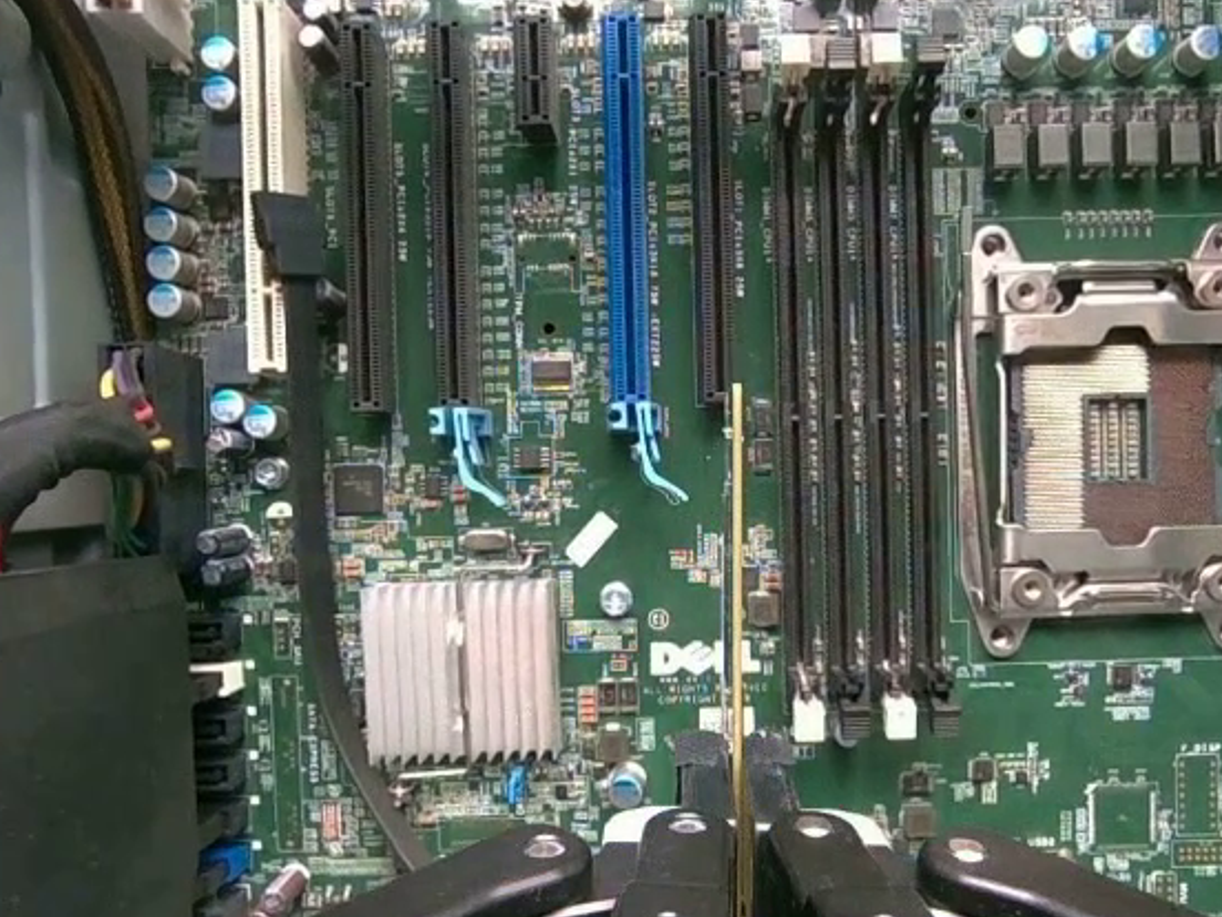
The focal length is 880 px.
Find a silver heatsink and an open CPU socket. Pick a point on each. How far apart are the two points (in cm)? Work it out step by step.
Silver heatsink: at (461, 667), depth ~ 20.7 cm
Open CPU socket: at (1116, 444), depth ~ 21.0 cm
Gap in the image plane ~ 16.7 cm
Depth gap = 21.0 - 20.7 = 0.3 cm
Straight-line distance = sqrt(gap in the image plane**2 + depth gap**2) = sqrt(16.7**2 + 0.3**2) = 16.7 cm
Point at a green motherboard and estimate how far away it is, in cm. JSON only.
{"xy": [543, 289], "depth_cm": 21.2}
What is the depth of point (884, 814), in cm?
21.4
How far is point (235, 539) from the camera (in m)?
0.207
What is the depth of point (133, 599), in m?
0.172
